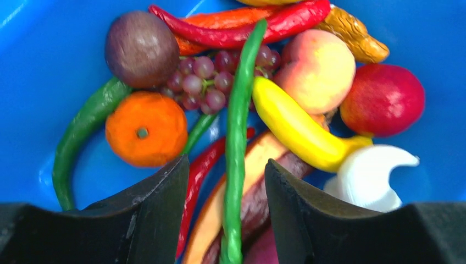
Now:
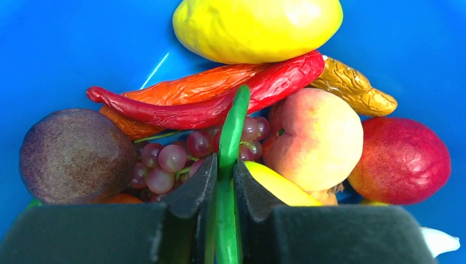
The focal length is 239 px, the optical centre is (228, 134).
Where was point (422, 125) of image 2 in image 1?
[407, 69]
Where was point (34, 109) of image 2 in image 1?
[116, 10]
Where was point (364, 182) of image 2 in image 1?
[351, 112]
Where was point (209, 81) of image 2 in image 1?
[237, 15]
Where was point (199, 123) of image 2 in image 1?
[226, 43]
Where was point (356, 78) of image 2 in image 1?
[355, 23]
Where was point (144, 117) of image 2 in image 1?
[187, 33]
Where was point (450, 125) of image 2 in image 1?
[429, 70]
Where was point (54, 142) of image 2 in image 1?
[133, 24]
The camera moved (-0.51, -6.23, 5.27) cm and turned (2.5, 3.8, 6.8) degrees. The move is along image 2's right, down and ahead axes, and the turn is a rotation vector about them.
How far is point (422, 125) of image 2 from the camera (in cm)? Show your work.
In image 1: (407, 69)
Lens distortion: small
Corrected for the turn = (407, 69) rotated by (-2.5, -3.8, -6.8) degrees = (374, 64)
Disparity in y = 64 - 125 = -61 px
Pixels from centre = 64 - 134 = -70 px
Depth = (focal length * move down - pixels from centre * move ahead) / disparity = (239 * (-6.23) - (-70) * 5.27) / (-61) = (-1488.97 - (-368.9)) / (-61) = -1120.07 / (-61) = 18.4 cm
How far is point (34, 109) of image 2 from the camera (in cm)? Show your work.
In image 1: (116, 10)
Lens distortion: small
Corrected for the turn = (116, 10) rotated by (-2.5, -3.8, -6.8) degrees = (85, 34)
Disparity in y = 34 - 109 = -75 px
Pixels from centre = 34 - 134 = -100 px
Depth = (focal length * move down - pixels from centre * move ahead) / disparity = (239 * (-6.23) - (-100) * 5.27) / (-75) = (-1488.97 - (-527)) / (-75) = -961.97 / (-75) = 12.8 cm
